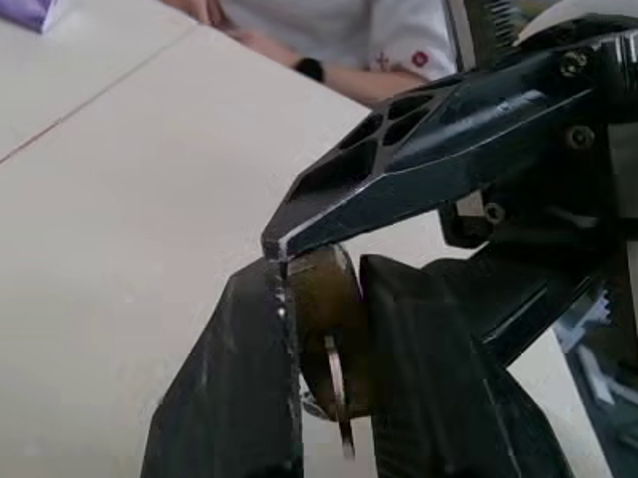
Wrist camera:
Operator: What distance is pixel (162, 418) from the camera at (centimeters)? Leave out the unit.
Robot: 6.6
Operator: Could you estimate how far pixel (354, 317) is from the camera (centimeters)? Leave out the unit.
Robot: 8.9
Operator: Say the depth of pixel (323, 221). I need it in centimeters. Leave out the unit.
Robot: 9.3
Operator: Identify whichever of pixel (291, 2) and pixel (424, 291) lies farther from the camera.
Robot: pixel (291, 2)
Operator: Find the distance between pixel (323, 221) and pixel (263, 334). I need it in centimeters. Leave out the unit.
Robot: 2.5
